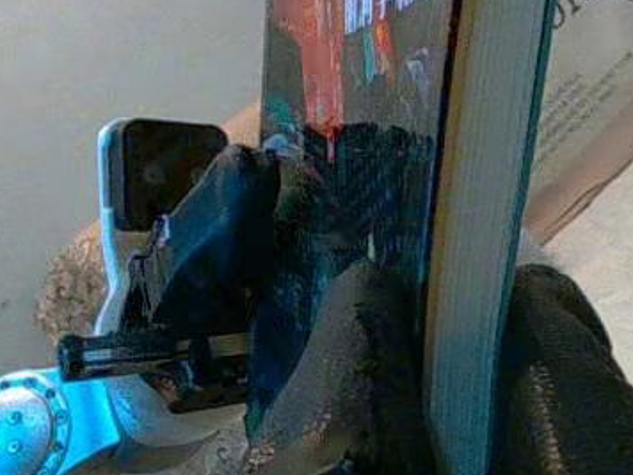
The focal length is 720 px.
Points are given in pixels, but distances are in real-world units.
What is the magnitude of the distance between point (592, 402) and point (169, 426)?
0.749 ft

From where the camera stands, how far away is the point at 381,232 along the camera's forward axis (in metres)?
0.095

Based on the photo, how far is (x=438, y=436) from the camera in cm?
7.4

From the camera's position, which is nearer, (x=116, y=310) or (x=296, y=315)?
(x=296, y=315)

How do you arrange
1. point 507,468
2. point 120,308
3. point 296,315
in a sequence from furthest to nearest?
point 120,308 → point 296,315 → point 507,468

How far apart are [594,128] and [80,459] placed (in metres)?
1.037

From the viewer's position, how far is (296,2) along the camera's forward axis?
17.9 cm

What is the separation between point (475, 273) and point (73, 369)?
7.77 inches

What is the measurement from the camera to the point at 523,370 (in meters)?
0.069

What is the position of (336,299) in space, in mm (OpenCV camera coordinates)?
(3, 7, 82)

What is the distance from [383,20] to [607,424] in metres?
0.066

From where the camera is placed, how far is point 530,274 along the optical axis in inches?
3.27

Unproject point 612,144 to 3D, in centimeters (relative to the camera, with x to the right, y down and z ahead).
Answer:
(48.3, -15.1, 112.2)

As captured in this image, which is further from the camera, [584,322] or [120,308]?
[120,308]

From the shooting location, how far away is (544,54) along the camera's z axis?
0.071 m

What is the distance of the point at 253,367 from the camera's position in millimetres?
223

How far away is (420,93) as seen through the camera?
0.081 m

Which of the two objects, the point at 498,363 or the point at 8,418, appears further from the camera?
the point at 8,418

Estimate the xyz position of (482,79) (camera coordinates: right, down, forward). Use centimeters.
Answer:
(1.7, -1.6, 7.1)

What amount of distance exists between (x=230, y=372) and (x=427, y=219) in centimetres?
16.7

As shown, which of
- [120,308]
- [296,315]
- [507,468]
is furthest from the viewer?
[120,308]

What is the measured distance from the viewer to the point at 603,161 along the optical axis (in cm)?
111.5
